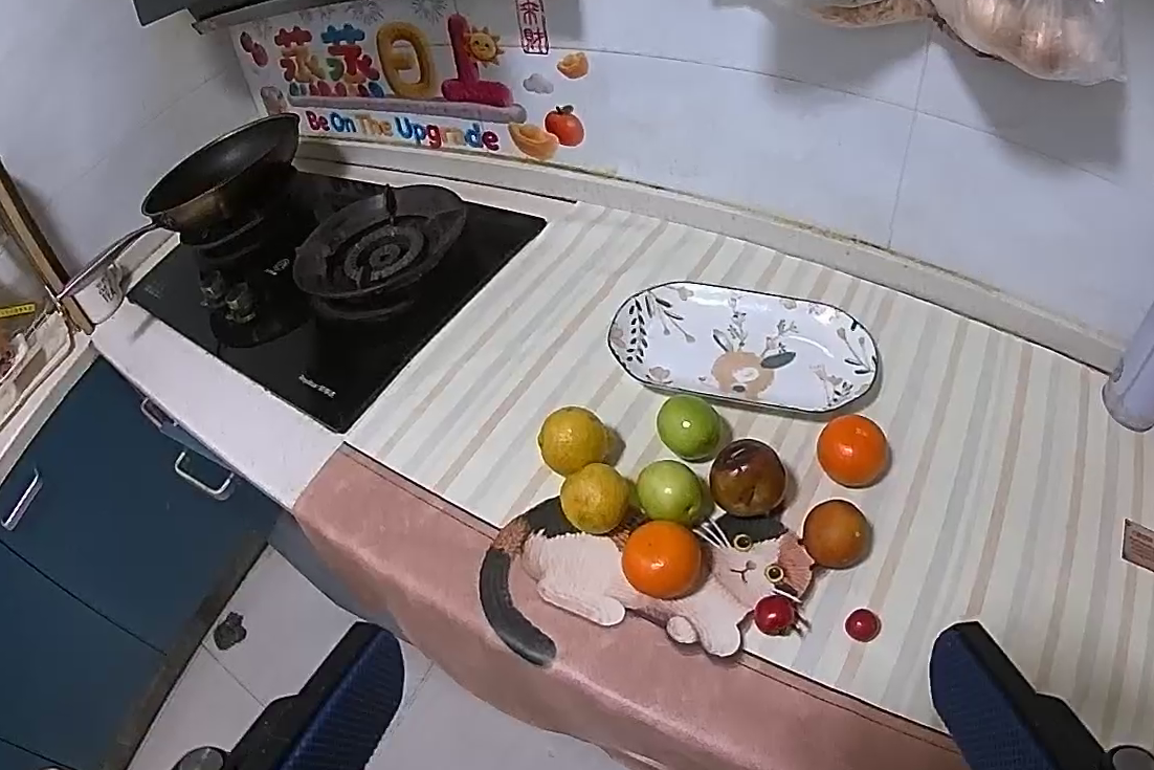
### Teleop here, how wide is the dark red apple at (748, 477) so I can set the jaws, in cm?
Around 6.8 centimetres.

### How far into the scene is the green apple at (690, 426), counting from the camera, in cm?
Around 56.6 centimetres.

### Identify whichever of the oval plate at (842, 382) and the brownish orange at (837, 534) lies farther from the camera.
The oval plate.

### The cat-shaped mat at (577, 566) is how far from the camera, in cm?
Around 53.8 centimetres.

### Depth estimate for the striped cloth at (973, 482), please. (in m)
Around 0.571 metres.

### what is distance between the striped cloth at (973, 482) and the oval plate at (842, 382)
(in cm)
Around 16.6 centimetres.

